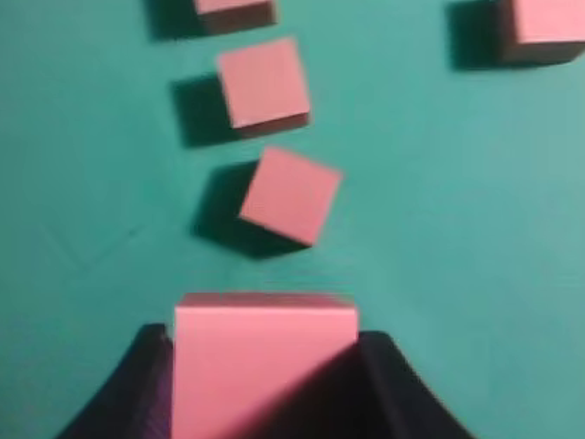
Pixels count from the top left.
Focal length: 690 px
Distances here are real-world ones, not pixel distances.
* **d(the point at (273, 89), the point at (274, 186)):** 37 millimetres
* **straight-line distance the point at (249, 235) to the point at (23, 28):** 135 millimetres
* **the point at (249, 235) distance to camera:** 285 millimetres
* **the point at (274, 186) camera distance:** 258 millimetres
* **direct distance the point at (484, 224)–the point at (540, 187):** 28 millimetres
